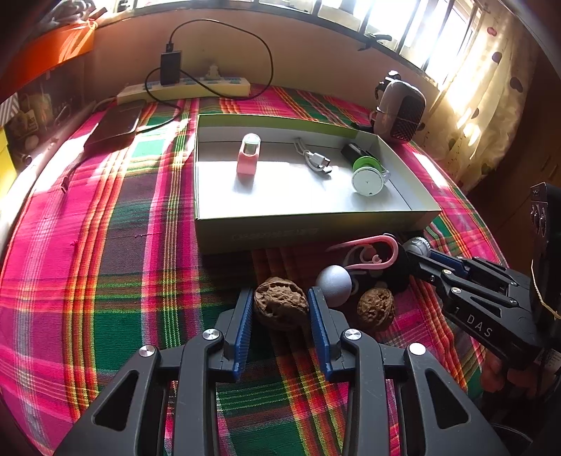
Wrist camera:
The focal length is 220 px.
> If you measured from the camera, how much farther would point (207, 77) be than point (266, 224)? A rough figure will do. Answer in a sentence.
Point (207, 77) is 7 inches farther back.
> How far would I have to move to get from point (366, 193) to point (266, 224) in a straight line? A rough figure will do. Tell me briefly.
About 6 inches.
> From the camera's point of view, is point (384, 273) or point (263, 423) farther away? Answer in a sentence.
I think point (384, 273).
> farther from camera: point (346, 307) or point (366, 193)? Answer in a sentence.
That would be point (366, 193).
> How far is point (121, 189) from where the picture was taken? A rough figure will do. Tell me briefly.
Depth: 6 inches.
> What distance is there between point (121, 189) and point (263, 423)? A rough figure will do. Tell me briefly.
Best guess: 8 inches.
